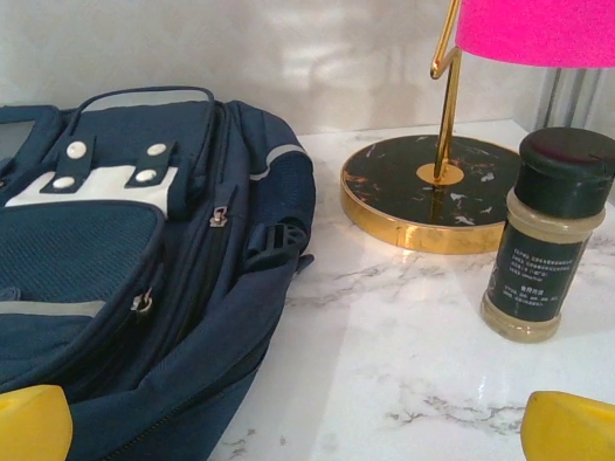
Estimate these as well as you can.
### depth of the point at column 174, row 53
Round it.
0.44 m

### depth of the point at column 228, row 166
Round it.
0.33 m

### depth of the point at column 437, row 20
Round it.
0.44 m

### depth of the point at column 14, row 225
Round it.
0.25 m

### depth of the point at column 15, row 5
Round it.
0.40 m

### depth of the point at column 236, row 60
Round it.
0.45 m

